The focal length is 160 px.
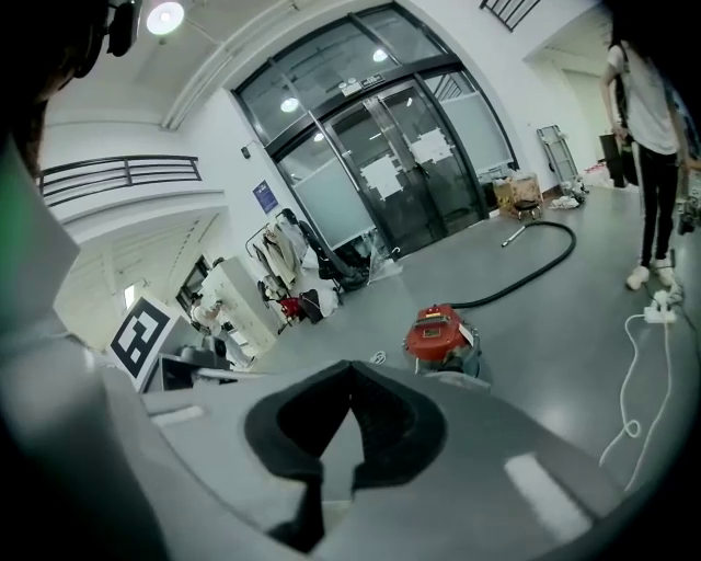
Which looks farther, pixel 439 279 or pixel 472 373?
pixel 439 279

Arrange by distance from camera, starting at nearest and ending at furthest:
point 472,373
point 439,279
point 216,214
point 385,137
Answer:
point 472,373 < point 439,279 < point 385,137 < point 216,214

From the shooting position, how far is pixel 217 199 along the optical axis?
2187mm

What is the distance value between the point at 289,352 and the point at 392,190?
2690 millimetres

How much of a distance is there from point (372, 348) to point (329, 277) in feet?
4.132

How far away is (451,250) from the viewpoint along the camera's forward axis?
1946mm

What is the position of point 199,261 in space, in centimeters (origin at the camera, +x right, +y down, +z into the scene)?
(-395.7, -45.7, 343.1)

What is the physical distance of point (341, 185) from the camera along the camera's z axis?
2.364 metres

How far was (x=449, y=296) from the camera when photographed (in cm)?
128.2

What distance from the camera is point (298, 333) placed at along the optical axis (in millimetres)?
2243

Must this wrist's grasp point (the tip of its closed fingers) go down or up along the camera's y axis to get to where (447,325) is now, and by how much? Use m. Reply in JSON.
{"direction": "down", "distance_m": 0.123}

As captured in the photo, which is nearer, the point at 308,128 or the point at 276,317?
the point at 308,128

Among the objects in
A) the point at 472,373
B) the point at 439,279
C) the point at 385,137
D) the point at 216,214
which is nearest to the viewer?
the point at 472,373

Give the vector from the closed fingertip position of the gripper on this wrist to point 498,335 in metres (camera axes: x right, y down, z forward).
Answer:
(0.869, 0.280, 0.636)

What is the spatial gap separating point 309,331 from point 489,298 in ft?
6.591

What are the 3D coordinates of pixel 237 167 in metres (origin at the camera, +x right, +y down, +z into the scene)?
(-1.868, -1.837, 2.090)

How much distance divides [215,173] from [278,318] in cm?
298.2

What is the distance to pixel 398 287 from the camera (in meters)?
1.913

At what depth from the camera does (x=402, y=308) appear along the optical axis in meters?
1.516

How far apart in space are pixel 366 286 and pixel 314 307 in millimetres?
800

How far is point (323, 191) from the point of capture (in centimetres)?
243.5

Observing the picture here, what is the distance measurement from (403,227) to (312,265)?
4.993 feet

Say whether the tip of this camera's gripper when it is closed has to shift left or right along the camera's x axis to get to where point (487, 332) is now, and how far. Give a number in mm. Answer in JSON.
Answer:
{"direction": "right", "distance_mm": 836}

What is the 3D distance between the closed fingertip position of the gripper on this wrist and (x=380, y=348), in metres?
1.242

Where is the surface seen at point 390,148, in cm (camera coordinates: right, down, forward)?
(58.4, -192.2, 203.2)

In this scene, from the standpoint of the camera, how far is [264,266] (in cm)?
237.2

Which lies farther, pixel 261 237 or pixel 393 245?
pixel 393 245
